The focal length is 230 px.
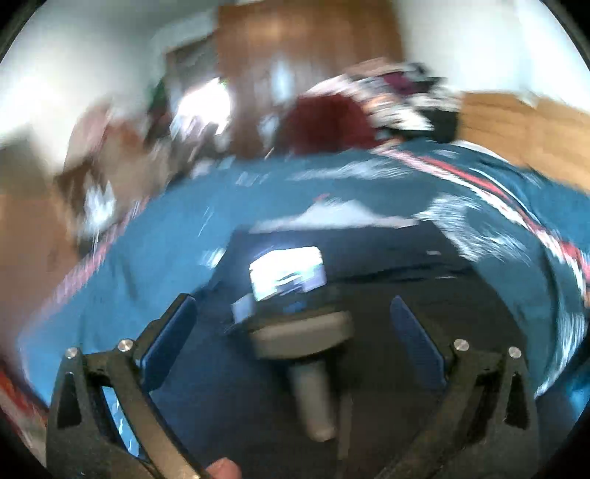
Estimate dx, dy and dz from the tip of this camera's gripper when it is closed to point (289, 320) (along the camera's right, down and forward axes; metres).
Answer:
(-0.003, 0.037, 0.055)

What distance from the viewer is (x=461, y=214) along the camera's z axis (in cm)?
48.2

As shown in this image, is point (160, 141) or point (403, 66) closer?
point (403, 66)

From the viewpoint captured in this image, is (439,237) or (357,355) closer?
(357,355)

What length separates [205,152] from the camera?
2.122 metres

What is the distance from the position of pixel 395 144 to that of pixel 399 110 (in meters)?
0.332

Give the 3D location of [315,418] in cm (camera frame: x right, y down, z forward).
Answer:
(2.4, 18.2, 16.9)

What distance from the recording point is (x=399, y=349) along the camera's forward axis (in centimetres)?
23.5

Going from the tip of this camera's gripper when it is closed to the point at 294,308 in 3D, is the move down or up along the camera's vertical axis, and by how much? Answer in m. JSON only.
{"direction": "down", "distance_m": 0.034}

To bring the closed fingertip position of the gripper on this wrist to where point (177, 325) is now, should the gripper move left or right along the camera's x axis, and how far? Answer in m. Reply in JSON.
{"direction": "left", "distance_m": 0.048}

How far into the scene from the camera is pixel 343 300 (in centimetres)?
32.0

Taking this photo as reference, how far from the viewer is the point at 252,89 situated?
5.749 feet

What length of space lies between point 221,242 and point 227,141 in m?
1.792

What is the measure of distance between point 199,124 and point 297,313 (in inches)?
93.19

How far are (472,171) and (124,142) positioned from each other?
2.181m

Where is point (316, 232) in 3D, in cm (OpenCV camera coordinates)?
(5.5, -0.6, 48.7)

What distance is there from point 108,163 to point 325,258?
1638 mm

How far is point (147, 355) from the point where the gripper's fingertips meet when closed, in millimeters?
88

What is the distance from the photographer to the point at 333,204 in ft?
2.063

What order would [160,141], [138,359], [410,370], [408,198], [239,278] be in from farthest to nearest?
[160,141] → [408,198] → [239,278] → [410,370] → [138,359]

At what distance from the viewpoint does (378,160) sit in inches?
41.95

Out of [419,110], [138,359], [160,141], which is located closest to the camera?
[138,359]

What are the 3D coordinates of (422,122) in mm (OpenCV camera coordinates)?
(915, -786, 1238)

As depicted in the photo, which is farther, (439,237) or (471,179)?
(471,179)

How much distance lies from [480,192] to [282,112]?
1767mm

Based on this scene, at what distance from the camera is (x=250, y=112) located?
6.098 feet

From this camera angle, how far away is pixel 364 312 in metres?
0.297
